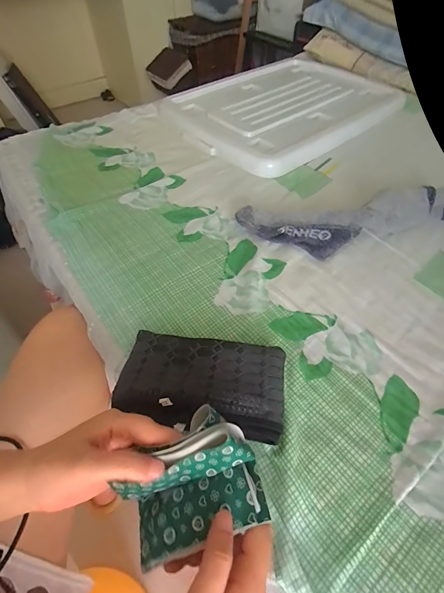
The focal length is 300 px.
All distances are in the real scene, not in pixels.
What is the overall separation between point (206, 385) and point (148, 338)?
0.326 feet

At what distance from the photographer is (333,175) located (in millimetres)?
639

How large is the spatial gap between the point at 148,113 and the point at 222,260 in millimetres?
543

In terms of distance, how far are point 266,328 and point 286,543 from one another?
0.747 feet

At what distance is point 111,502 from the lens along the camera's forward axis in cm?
65.1

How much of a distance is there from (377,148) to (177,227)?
0.557 m

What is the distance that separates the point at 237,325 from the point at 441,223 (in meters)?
0.431

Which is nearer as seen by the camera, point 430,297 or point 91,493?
point 91,493

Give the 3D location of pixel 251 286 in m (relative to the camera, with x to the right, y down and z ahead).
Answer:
(0.043, -0.014, 0.453)

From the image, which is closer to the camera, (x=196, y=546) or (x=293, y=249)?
(x=196, y=546)

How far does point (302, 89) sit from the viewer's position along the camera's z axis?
85.1 centimetres

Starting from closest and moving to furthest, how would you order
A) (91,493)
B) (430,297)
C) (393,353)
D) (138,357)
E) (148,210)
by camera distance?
1. (91,493)
2. (138,357)
3. (393,353)
4. (430,297)
5. (148,210)

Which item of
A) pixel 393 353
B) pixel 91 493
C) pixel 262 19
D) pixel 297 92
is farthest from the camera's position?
pixel 262 19

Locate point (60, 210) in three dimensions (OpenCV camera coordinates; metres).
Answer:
(-0.286, -0.152, 0.537)

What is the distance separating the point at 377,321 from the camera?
43.7 centimetres

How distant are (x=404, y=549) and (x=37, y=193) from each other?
28.74 inches

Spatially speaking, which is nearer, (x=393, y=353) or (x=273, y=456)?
(x=273, y=456)

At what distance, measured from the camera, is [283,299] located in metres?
0.452

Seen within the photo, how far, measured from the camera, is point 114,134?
0.736 m

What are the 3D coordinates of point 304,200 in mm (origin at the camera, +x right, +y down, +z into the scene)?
(163, -191, 605)

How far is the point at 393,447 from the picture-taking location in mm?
333

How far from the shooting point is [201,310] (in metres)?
0.434

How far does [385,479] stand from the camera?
310 mm
